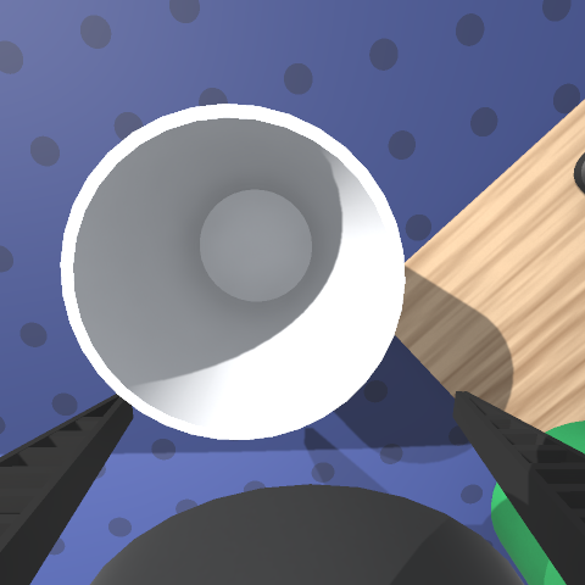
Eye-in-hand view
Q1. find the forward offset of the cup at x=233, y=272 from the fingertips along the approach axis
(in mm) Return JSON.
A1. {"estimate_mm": 74}

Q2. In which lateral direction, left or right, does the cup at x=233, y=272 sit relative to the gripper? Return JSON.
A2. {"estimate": "left"}

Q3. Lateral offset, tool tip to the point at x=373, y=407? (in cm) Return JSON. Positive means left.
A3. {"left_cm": -5}

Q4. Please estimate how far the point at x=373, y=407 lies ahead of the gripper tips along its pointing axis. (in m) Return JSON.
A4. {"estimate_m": 0.08}

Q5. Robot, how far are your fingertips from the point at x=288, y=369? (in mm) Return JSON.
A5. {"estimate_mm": 12}

